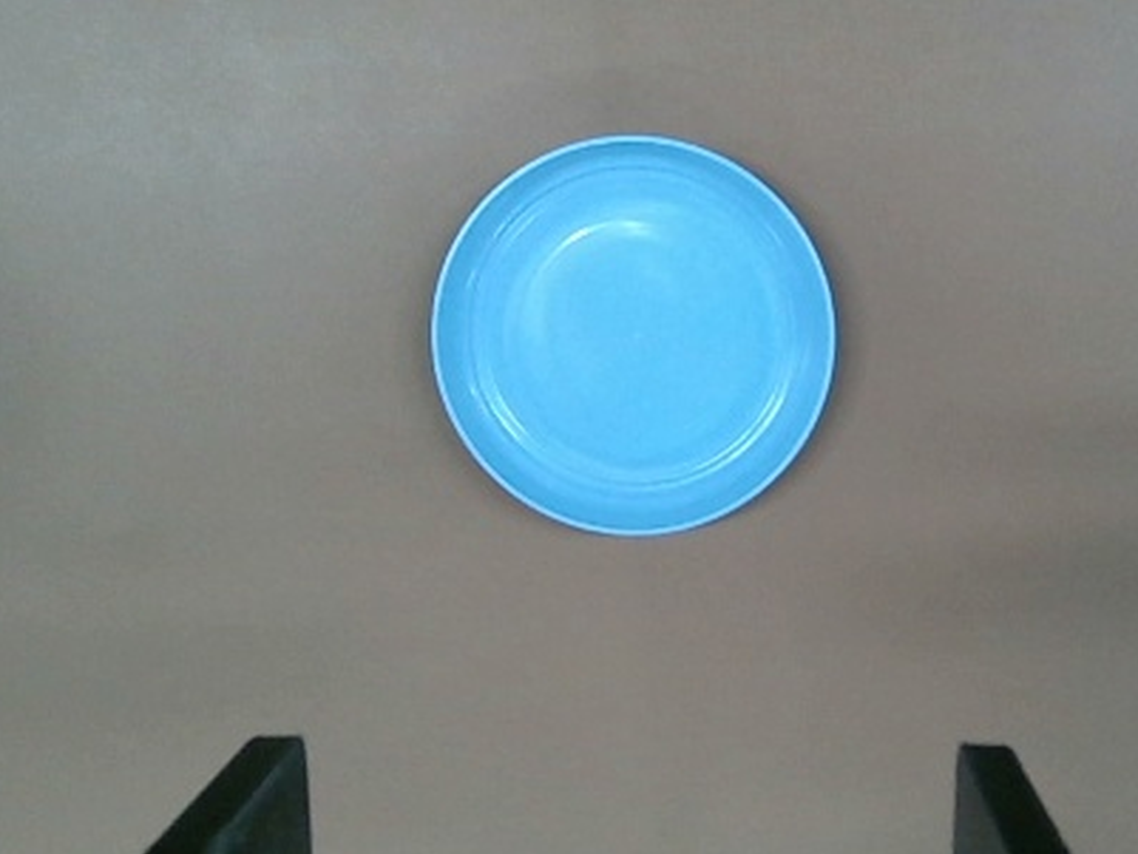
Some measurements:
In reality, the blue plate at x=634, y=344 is 19.9 cm wide.
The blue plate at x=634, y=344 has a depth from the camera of 56.0 cm.
